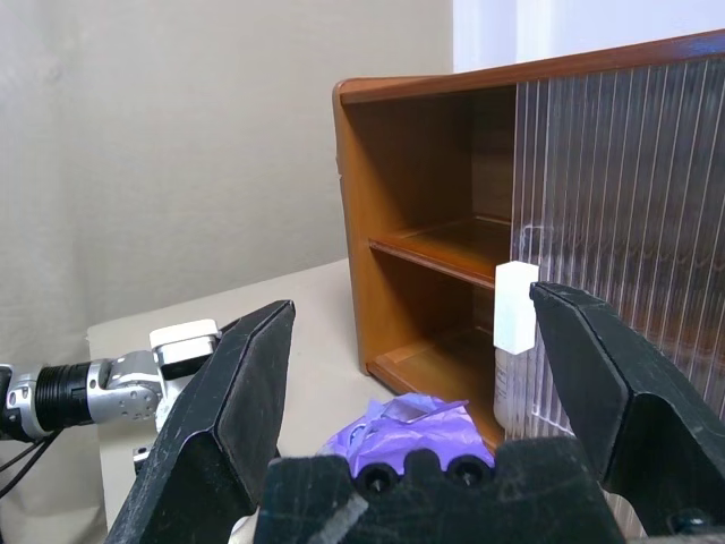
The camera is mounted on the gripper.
Q: Work out whether the spot at 657,511 or the spot at 77,135 is the more distant one.
A: the spot at 77,135
Q: Work out whether the spot at 143,30 or the spot at 87,368 is the more distant one.
A: the spot at 143,30
Q: Work out whether the spot at 240,483 or the spot at 144,360 is the more distant one.
A: the spot at 144,360
